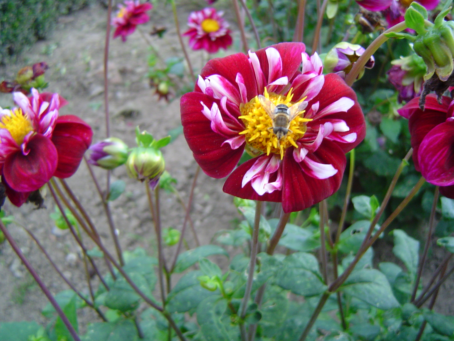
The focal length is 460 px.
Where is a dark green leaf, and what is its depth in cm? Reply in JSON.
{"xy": [370, 289], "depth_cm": 23.3}
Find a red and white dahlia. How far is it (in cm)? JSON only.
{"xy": [251, 127], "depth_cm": 18.9}
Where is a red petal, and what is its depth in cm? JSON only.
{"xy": [206, 138], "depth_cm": 18.5}
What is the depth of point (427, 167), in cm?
18.2
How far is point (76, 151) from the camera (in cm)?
21.5
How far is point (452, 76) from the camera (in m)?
0.172
